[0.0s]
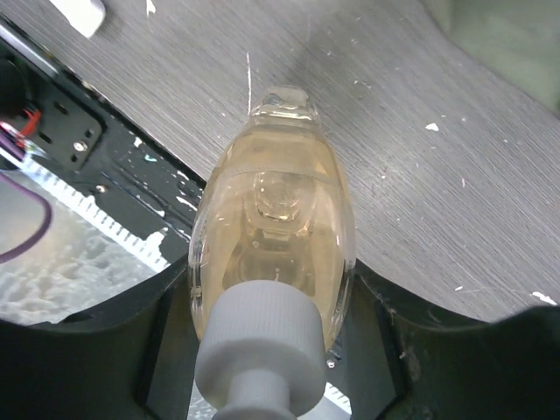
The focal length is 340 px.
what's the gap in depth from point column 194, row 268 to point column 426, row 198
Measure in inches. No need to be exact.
9 inches.
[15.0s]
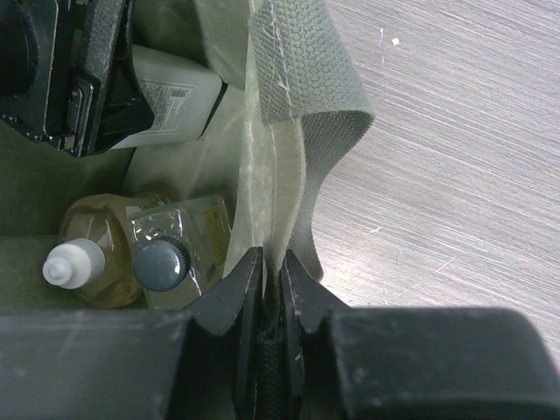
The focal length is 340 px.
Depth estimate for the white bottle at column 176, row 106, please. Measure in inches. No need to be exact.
12 inches.
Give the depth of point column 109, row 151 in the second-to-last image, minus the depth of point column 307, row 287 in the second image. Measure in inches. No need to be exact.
11 inches.
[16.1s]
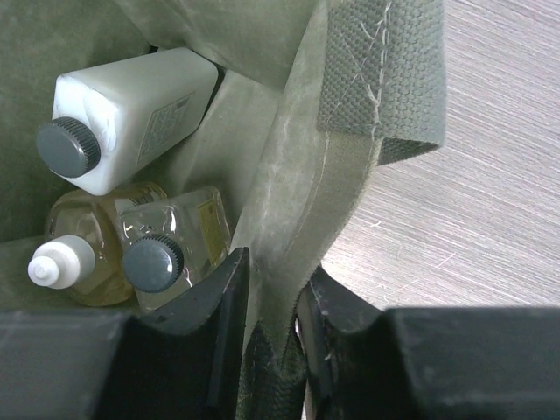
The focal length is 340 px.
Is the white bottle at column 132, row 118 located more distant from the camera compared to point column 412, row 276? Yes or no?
No.
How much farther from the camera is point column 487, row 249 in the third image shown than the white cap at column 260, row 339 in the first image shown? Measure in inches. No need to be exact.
13 inches.
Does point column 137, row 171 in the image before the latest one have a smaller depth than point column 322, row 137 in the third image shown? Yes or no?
No.
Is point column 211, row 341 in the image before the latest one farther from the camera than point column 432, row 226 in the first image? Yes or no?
No.
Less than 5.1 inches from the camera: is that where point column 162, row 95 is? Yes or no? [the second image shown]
No.
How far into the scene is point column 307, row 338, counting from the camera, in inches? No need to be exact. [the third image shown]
4 inches.
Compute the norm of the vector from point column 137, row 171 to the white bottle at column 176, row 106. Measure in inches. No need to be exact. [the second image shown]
5 inches.
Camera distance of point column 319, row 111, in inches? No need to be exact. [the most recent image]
5 inches.
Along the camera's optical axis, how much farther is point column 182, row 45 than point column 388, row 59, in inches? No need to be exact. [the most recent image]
9 inches.
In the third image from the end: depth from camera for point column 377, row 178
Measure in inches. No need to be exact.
14 inches.
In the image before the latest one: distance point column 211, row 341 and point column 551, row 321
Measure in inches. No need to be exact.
20 inches.
